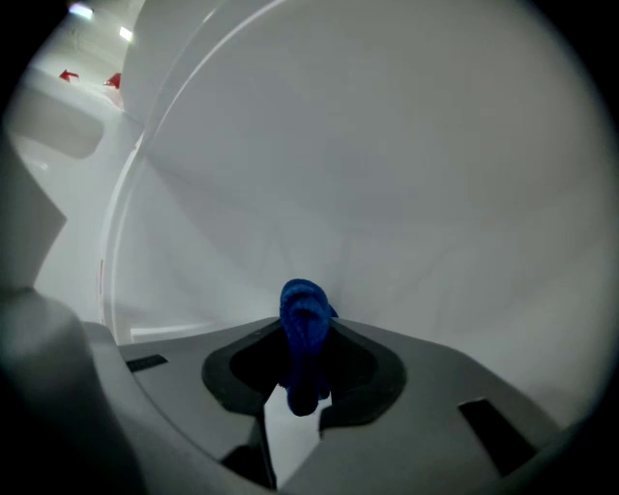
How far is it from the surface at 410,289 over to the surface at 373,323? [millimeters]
49 mm

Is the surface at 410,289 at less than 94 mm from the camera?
no

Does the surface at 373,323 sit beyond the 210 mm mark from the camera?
no

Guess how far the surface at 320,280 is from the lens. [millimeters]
152 mm

